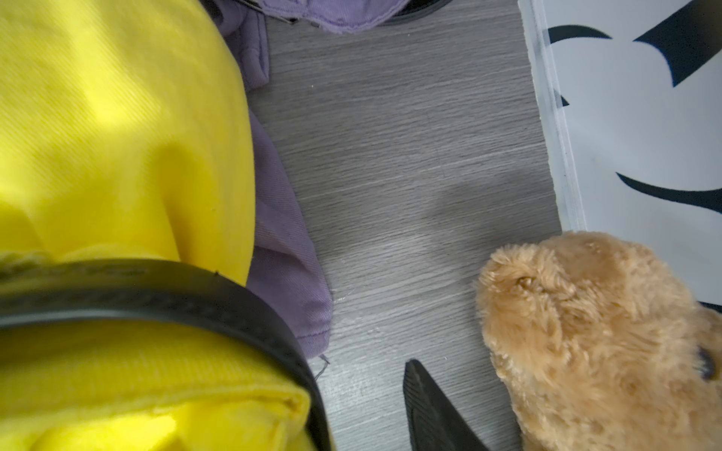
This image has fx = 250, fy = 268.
fingertips to the plush toy seen at <596, 332> along approach axis (centimetres): 2.1
the plush toy seen at <596, 332> sideways distance from gripper (centimetres; count left as positive): -11.2
